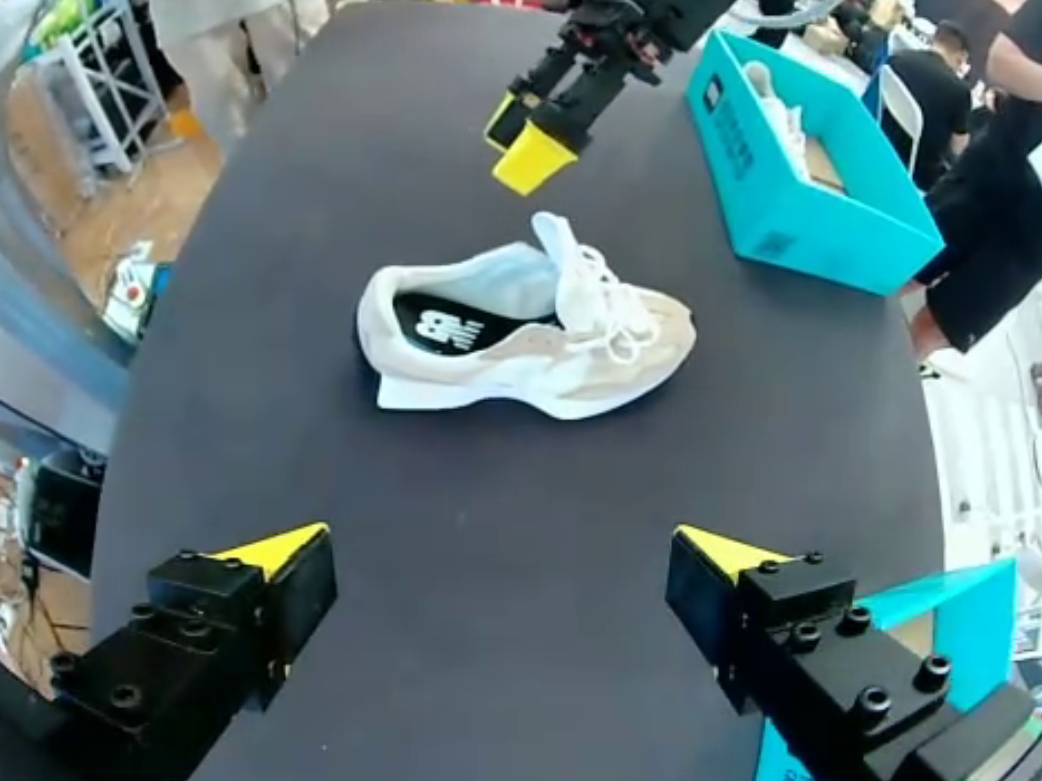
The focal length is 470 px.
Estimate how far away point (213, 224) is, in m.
0.45
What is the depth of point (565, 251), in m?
0.30
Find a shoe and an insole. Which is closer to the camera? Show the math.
Shoe: at (532, 326), depth ≈ 31.4 cm
Insole: at (454, 329), depth ≈ 35.9 cm
Depths: 31.4 < 35.9
Closer to the camera: shoe
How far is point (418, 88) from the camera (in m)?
0.58
